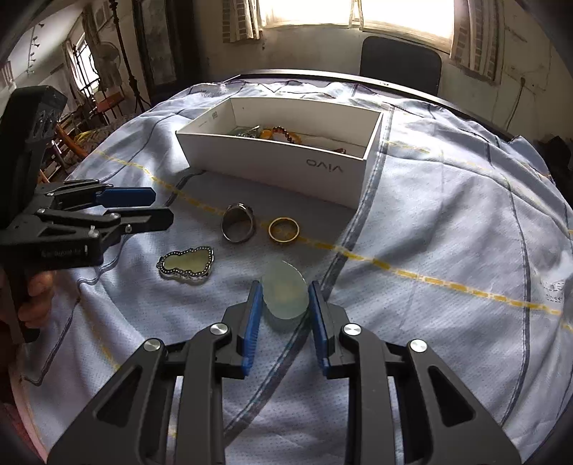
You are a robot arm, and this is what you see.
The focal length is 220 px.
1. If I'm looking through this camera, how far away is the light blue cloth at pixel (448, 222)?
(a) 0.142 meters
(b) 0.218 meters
a
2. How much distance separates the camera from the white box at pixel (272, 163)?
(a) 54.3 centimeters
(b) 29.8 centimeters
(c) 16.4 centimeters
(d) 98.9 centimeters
c
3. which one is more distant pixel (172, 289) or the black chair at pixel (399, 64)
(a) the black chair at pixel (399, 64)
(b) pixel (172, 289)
a
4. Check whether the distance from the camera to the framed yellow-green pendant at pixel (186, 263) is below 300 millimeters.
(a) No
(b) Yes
b
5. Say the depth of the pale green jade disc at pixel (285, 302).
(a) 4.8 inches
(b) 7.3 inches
a
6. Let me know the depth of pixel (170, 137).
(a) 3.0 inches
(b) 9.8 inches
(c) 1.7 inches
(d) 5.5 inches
b
